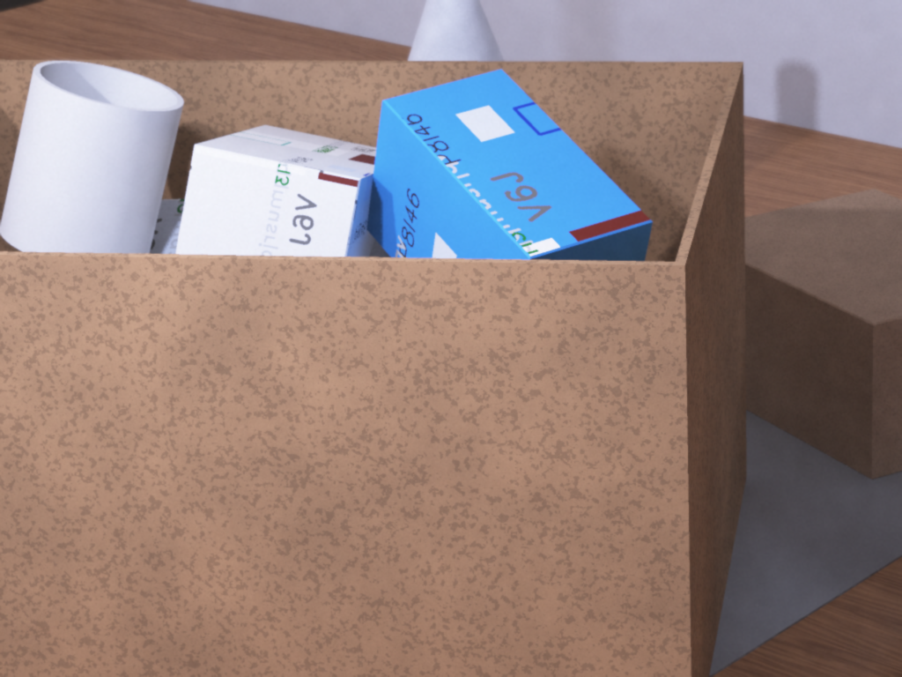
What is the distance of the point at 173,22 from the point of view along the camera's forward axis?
2398 millimetres

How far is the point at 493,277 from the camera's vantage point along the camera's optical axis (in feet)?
3.615

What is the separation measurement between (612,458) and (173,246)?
0.318 metres

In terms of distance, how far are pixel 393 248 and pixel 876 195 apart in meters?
0.418

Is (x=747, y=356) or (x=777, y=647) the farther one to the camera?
(x=747, y=356)

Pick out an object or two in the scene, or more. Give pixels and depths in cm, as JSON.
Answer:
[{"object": "mug", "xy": [90, 160], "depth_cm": 128.4}]

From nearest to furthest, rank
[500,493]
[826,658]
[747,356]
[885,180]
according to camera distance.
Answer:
[500,493] < [826,658] < [747,356] < [885,180]

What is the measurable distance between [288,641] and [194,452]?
9.2 centimetres

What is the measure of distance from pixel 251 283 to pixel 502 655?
7.41 inches

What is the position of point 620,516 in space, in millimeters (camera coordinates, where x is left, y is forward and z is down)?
(-68, 1129, 72)

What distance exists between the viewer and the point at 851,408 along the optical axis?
4.695 feet

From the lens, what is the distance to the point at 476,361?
1116 mm

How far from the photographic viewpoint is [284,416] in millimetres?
1139

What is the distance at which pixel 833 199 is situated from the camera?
1.587 metres

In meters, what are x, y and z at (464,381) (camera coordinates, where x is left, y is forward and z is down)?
(-0.005, 1.120, 0.017)

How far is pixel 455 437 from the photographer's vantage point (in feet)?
3.705

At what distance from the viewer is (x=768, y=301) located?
1480mm

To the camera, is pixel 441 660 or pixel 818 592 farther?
pixel 818 592
